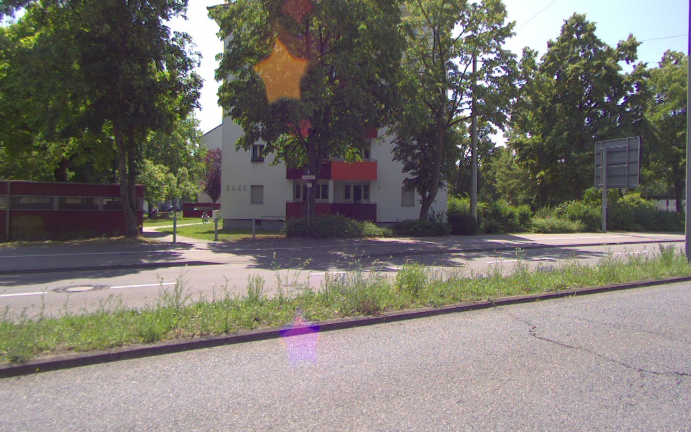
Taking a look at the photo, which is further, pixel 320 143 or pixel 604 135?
pixel 604 135

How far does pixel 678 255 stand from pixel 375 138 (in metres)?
20.7

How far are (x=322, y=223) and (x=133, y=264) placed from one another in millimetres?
11358

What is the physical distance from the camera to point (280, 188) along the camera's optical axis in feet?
101

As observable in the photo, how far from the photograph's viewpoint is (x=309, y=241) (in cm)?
1571

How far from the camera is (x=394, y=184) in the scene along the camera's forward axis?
100 ft

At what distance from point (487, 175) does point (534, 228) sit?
127ft

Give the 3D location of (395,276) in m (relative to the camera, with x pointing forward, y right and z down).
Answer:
(7.00, 0.73, 0.85)

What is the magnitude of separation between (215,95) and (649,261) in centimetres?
1710

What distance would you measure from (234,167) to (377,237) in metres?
16.0

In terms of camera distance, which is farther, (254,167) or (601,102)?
(601,102)

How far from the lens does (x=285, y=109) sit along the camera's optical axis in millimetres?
18455

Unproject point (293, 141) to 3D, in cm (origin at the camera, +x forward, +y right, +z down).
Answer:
(2212, -250, -345)

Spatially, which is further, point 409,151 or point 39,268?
point 409,151

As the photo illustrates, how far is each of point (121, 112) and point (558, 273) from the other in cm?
1409

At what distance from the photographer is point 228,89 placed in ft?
58.8

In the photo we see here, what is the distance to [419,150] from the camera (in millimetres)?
24721

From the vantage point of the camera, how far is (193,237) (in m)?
15.1

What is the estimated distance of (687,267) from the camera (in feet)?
34.8

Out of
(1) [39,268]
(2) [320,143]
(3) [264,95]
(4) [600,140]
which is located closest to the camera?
(1) [39,268]

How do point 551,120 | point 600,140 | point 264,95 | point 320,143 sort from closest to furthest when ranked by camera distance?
1. point 264,95
2. point 320,143
3. point 600,140
4. point 551,120

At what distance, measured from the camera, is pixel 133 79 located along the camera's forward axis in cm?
1394

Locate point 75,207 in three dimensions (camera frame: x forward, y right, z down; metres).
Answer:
(17.45, -10.64, -0.32)
